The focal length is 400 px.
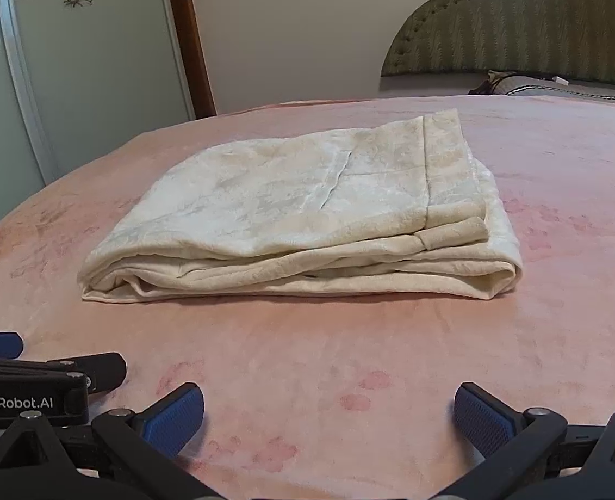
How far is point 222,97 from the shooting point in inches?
68.11

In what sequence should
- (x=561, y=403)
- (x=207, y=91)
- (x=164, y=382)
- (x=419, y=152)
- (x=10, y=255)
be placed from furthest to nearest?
(x=207, y=91), (x=10, y=255), (x=419, y=152), (x=164, y=382), (x=561, y=403)

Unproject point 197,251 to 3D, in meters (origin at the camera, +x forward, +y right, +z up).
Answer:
(0.231, -0.064, 0.000)

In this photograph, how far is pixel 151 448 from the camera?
72 mm

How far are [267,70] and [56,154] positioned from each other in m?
0.938

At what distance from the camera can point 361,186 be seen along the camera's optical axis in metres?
0.290

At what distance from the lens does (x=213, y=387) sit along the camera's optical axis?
0.582 ft

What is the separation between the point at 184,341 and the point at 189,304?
32 millimetres

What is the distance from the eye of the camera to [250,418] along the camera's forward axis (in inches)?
6.25

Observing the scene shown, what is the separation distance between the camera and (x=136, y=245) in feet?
0.768

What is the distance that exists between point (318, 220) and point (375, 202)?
0.046 meters

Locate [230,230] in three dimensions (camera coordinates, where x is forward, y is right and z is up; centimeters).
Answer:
(25.5, -4.9, 1.3)

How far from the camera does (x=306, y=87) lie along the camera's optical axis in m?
1.606

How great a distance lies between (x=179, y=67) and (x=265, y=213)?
63.91 inches

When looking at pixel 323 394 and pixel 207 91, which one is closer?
pixel 323 394

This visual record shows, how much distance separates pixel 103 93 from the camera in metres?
1.214

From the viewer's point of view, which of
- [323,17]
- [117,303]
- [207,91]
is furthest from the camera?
[207,91]

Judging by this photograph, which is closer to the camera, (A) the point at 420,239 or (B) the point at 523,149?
(A) the point at 420,239

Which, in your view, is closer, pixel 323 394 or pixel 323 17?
pixel 323 394

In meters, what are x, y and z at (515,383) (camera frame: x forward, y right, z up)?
(0.149, 0.088, -0.055)

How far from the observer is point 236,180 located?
13.57 inches

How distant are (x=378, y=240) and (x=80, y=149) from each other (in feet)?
4.091

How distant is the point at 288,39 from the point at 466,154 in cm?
148.1
